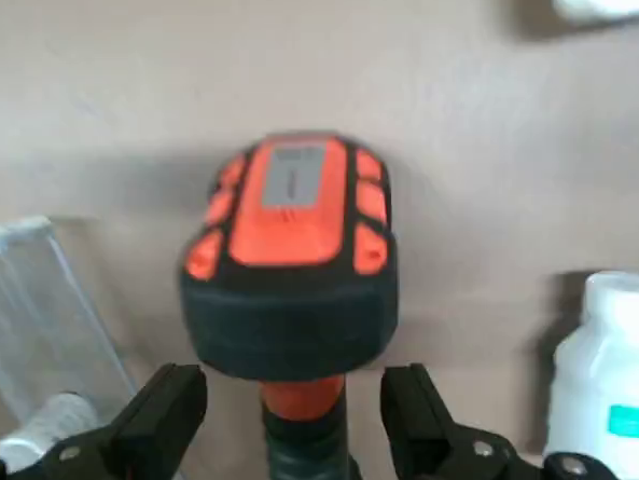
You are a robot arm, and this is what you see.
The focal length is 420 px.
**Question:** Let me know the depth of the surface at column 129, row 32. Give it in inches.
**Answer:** 6.9 inches

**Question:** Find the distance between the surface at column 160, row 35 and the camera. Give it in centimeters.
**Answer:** 17.4 centimeters

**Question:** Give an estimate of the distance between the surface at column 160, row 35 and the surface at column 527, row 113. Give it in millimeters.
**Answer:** 157 millimeters

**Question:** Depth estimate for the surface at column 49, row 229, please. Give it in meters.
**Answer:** 0.200 meters

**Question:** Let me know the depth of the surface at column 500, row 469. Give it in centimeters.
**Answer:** 8.5 centimeters

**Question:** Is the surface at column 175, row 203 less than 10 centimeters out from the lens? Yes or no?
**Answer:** No

